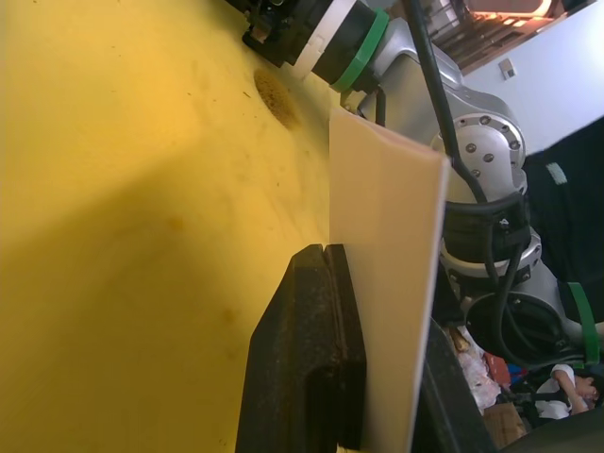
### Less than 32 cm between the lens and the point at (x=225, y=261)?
yes

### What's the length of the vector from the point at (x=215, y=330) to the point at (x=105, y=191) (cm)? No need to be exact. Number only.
6

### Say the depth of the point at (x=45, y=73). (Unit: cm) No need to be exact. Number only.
11

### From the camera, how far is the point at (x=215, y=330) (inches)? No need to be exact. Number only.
5

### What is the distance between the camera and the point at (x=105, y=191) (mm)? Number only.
113

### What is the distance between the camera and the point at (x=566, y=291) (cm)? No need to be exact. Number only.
25

